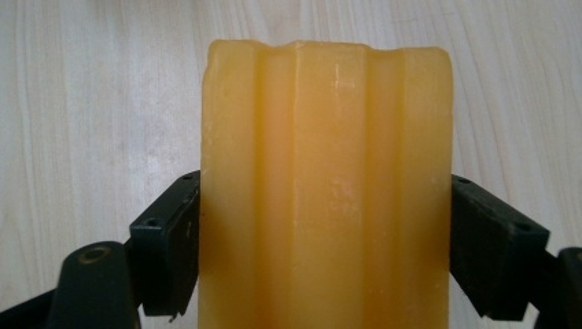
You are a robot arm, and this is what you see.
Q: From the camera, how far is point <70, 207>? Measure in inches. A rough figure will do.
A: roughly 7 inches
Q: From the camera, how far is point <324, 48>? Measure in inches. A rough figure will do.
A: roughly 3 inches
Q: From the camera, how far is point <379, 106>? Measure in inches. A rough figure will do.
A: roughly 3 inches
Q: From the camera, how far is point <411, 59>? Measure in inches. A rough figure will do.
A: roughly 3 inches
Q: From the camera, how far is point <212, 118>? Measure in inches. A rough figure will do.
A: roughly 3 inches
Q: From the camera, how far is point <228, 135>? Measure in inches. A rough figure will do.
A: roughly 3 inches
